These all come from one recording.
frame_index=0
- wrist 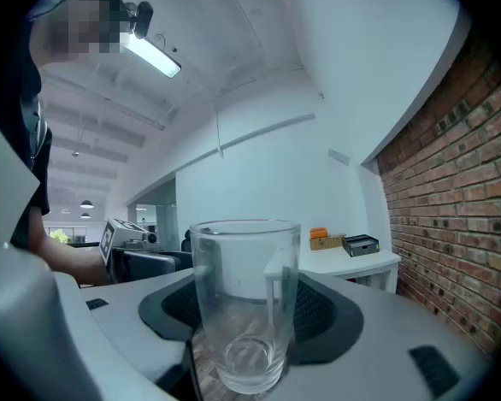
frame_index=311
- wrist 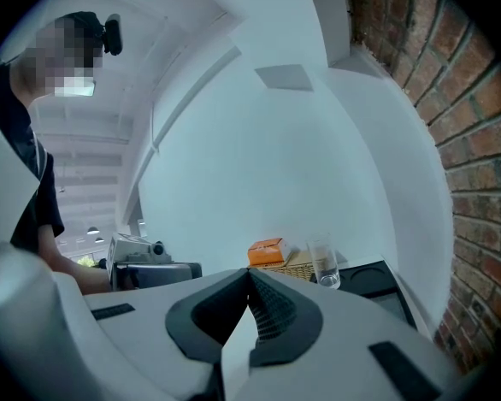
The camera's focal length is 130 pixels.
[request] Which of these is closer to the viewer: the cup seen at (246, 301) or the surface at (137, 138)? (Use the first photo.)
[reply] The cup seen at (246, 301)
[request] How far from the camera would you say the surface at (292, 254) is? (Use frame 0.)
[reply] 8 cm
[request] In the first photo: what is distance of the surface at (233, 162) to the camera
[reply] 157 cm
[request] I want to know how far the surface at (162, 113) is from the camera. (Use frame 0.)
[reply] 206 cm
